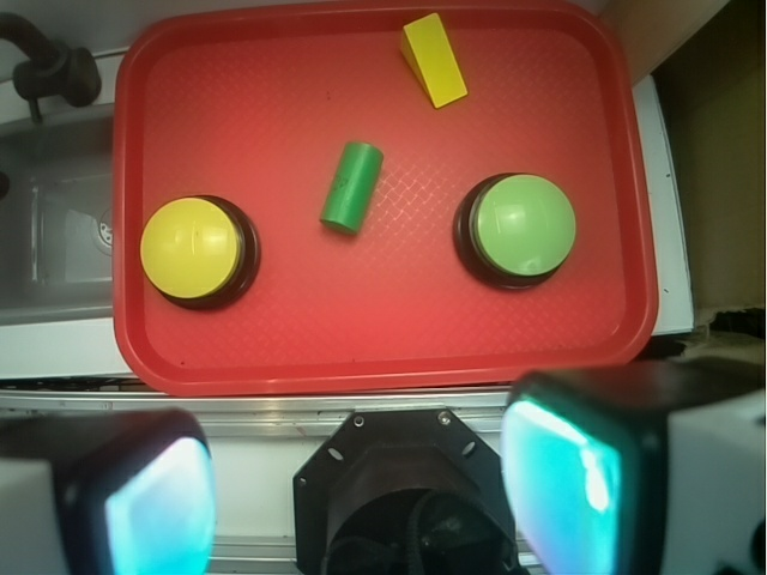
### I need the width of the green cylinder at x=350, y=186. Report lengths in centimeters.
2.9 cm

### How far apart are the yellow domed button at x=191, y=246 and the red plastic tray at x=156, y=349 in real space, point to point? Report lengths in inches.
3.5 in

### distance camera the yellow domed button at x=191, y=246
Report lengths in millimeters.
264 mm

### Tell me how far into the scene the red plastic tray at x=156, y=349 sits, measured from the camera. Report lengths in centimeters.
29.1 cm

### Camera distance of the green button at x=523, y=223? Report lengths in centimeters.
26.7 cm

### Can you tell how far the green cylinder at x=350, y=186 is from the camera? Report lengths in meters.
0.277 m

